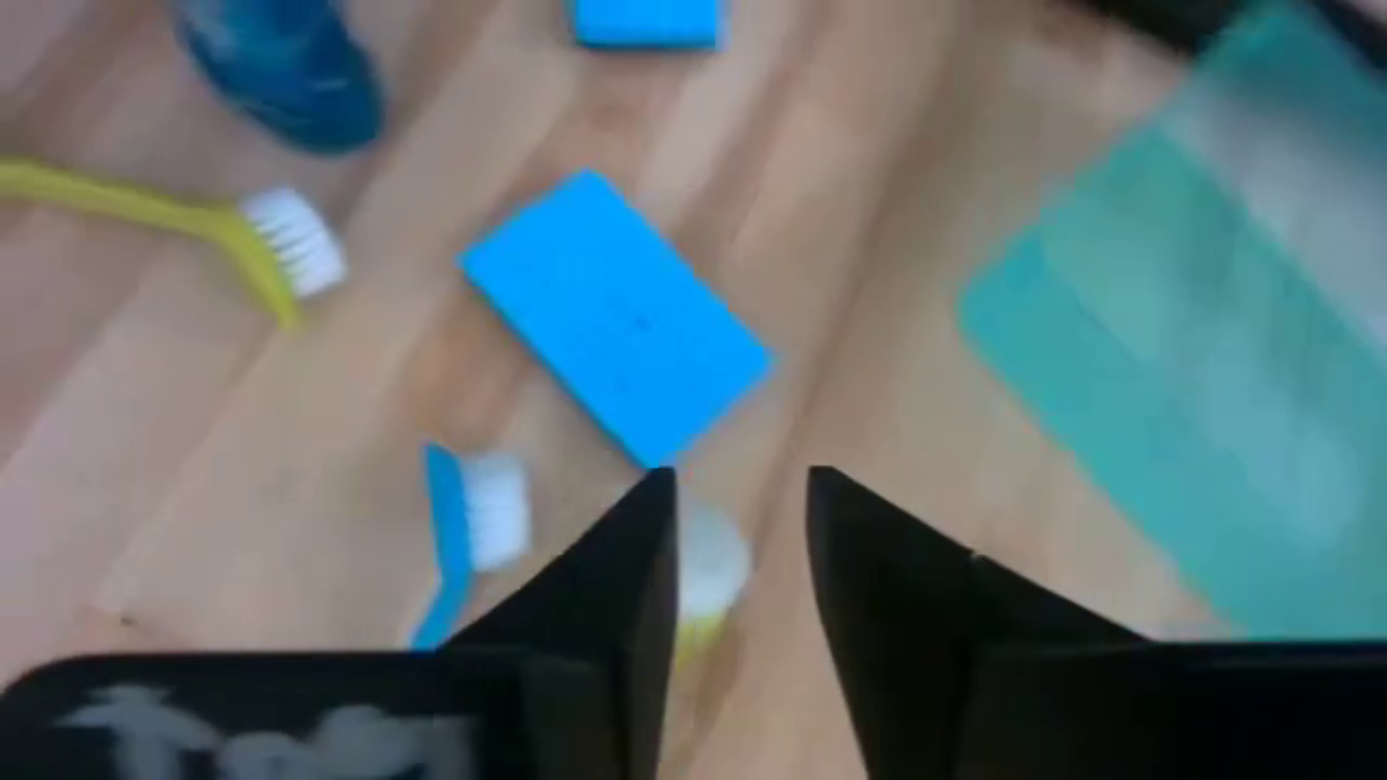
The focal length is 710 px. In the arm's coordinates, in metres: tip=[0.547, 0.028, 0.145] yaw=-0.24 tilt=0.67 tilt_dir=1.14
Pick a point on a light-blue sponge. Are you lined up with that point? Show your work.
Light-blue sponge: pixel (614, 319)
Spot straight below the gripper: (657, 564)
Offset right in the image ≈ -0.018 m
Offset up in the image ≈ 0.084 m
Image right, in the arm's axes = (cos(yaw), sin(yaw)) = (cos(-0.24), sin(-0.24)) = (0.971, -0.238)
Image up, in the arm's axes = (-sin(yaw), cos(yaw)) = (0.238, 0.971)
Move = offset right × image right + offset up × image up = -0.018 × (0.971, -0.238) + 0.084 × (0.238, 0.971) = (0.003, 0.086) m
Goal = tip + move = (0.547, 0.028) + (0.003, 0.086) = (0.550, 0.114) m
Distance to move = √(0.003² + 0.086²) = 0.086 m
Lined up (within 0.02 m)? 0.086 ≥ 0.02, so no
